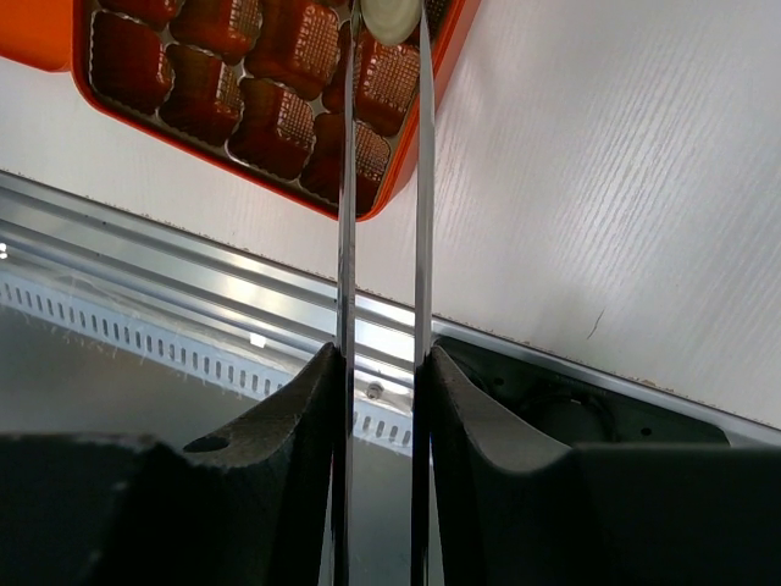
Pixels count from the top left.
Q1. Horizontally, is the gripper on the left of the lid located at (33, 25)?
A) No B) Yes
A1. A

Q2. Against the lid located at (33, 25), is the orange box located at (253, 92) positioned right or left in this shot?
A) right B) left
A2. A

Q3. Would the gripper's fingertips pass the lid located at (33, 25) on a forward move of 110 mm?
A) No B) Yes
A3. A

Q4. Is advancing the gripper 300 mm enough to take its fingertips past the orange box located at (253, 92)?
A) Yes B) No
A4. A

